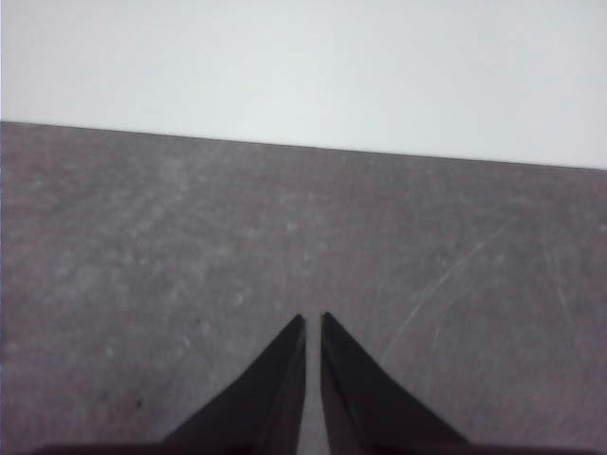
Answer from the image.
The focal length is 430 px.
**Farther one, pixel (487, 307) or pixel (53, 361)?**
pixel (487, 307)

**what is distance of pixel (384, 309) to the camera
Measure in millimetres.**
about 377 mm

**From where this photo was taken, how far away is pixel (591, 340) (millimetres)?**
about 360 mm

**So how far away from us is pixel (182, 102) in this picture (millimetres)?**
about 710 mm

